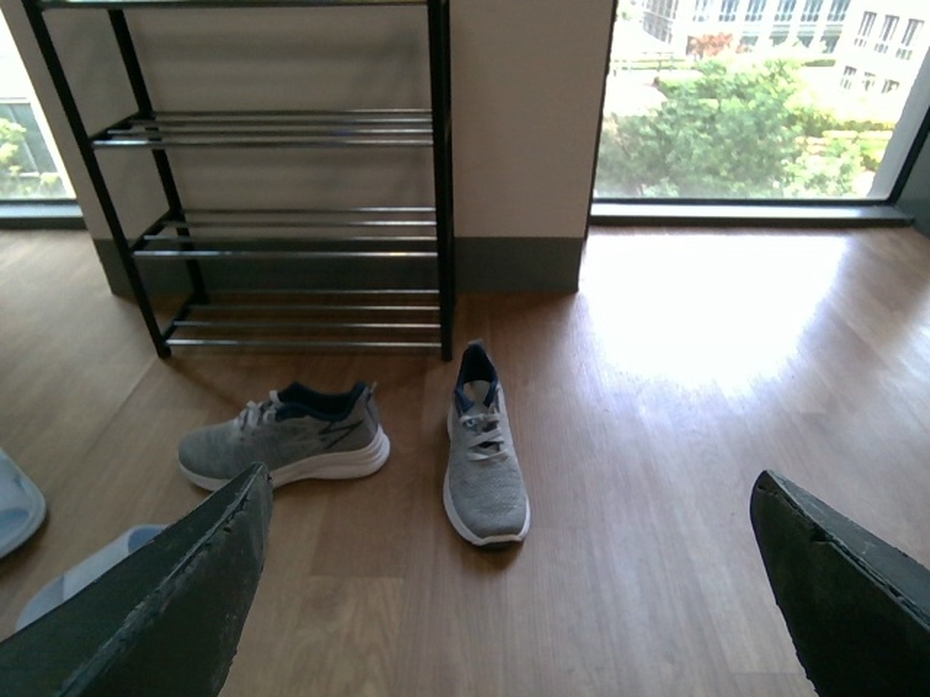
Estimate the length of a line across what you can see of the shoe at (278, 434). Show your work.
Physical size ~ 27.2 cm
Opposite edges: (180, 445), (379, 424)
Size in pixels = sqrt((379 - 180)**2 + (445 - 424)**2) = 200 px
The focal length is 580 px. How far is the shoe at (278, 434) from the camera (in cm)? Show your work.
Distance = focal length * physical size / size in pixels = 580 * 27.2 / 200 = 78.9 cm
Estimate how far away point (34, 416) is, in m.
0.871
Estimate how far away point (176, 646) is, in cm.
7.1
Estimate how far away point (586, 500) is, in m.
0.743
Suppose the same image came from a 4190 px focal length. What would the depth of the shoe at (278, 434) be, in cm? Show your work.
Distance = focal length * physical size / size in pixels = 4190 * 27.2 / 200 = 569.8 cm
